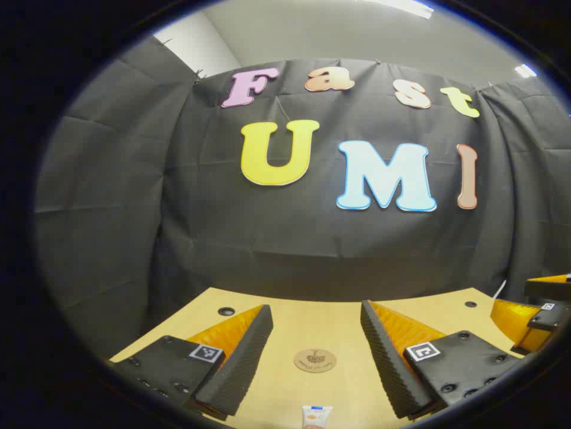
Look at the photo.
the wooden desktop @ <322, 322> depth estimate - 19.7 inches.
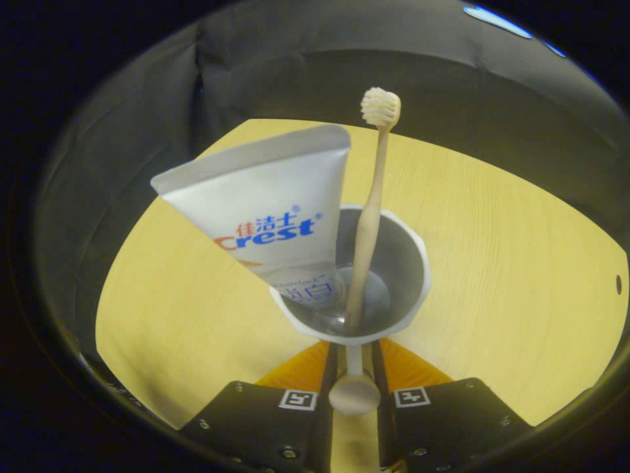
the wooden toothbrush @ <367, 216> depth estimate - 3.9 inches.
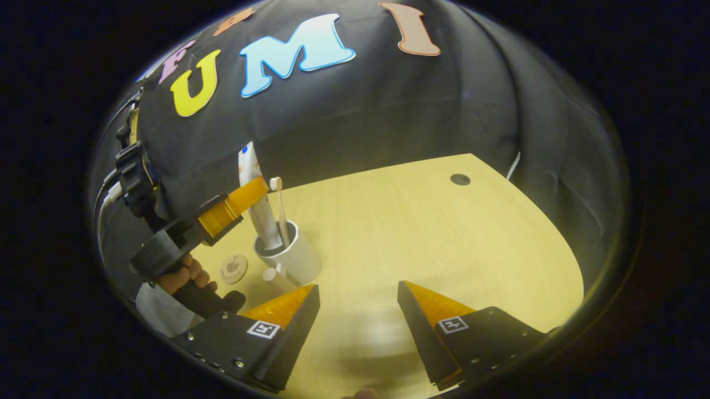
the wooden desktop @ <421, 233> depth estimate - 12.1 inches.
